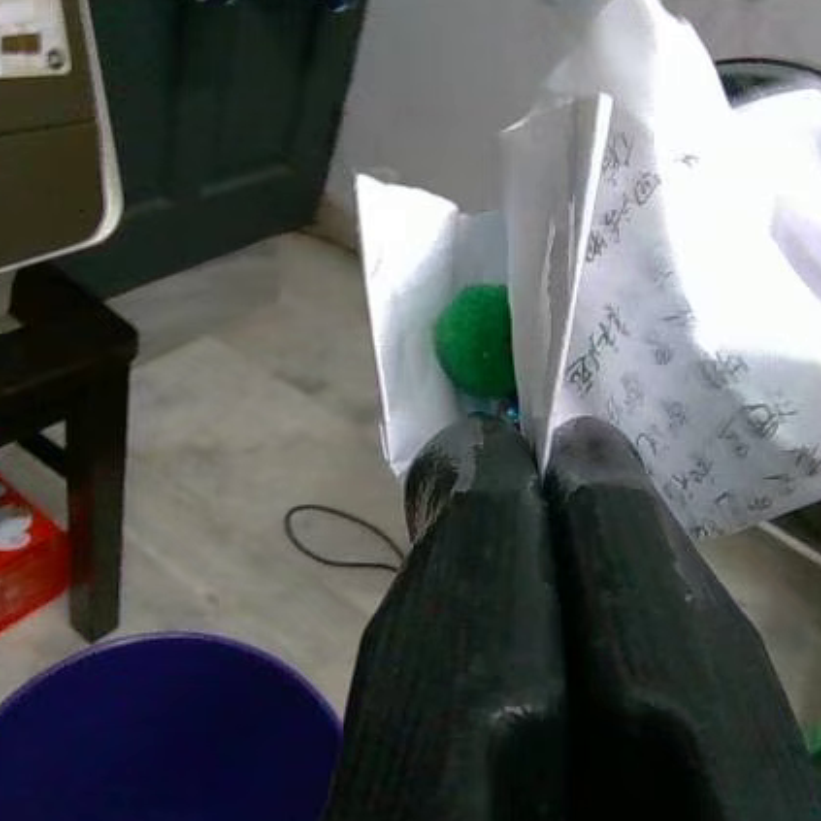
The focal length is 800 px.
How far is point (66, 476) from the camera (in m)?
0.79
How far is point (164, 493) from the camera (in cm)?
111.2
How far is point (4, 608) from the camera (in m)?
0.90
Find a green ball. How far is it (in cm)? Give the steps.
Pixel: (474, 328)
Endpoints: (469, 286), (478, 396)
Span in the image = sqrt((478 - 469)^2 + (396 - 286)^2) = 110 px
Physical span: about 1.7 cm
Depth = focal length * physical span / span in the image = 800 * 1.7 / 110 = 12.4 cm
